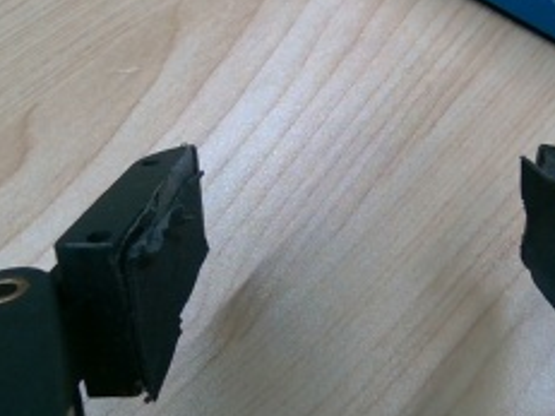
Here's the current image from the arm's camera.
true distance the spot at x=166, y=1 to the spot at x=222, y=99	0.042 m
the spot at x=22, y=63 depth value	0.152 m
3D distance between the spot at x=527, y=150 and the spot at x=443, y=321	0.049 m
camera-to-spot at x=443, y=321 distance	0.109 m
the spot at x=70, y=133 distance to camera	0.140 m
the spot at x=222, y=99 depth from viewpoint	0.140 m
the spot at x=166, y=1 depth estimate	0.158 m
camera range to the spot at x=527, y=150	0.124 m
